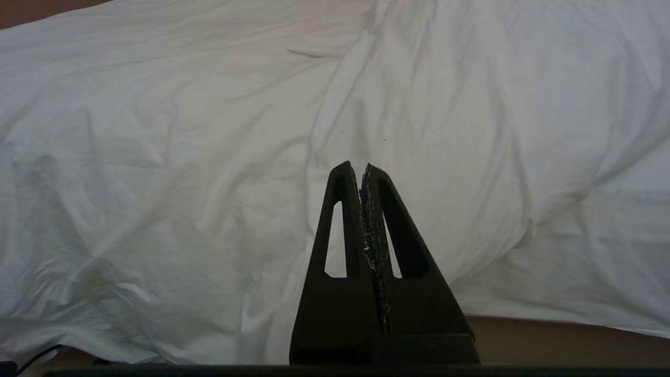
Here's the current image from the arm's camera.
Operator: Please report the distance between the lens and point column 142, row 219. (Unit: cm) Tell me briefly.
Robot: Estimated at 41.0cm.
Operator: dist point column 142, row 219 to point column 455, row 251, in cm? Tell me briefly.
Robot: Close to 36.7cm.
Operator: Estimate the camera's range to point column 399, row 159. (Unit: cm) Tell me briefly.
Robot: Estimated at 35.5cm.
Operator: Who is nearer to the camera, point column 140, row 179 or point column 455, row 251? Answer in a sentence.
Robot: Pretty sure it's point column 455, row 251.
